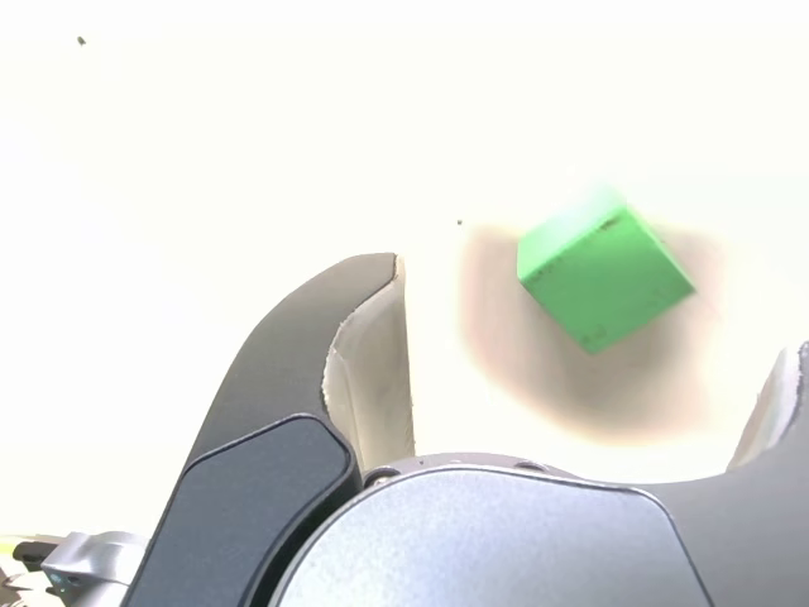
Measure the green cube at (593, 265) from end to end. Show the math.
Real size ≈ 4.8 cm
Edges: (560, 214), (636, 329)
Size in the image = √((636 − 560)² + (329 − 214)²) = 138 px
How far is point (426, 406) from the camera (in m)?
0.249
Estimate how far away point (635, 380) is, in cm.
21.7
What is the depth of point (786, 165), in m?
0.167
